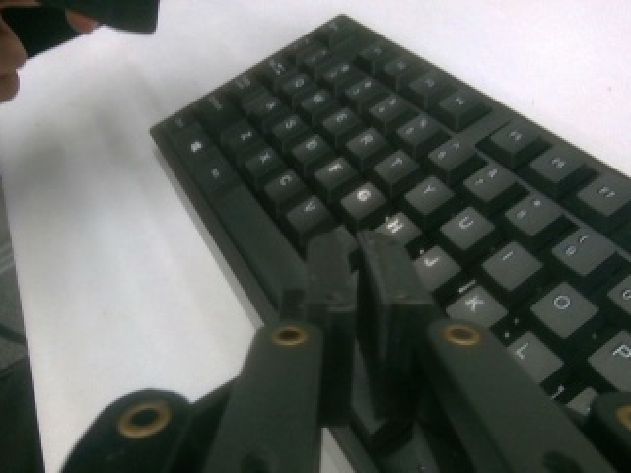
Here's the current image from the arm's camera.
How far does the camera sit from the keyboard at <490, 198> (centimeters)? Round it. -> Depth: 15 centimeters.
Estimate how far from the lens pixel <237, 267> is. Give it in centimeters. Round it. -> That's 16 centimeters.
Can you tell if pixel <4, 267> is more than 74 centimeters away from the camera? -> Yes.
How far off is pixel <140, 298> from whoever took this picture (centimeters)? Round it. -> Looks like 18 centimeters.
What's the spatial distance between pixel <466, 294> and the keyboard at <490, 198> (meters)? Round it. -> ~0.04 meters
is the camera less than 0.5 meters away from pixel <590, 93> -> Yes.
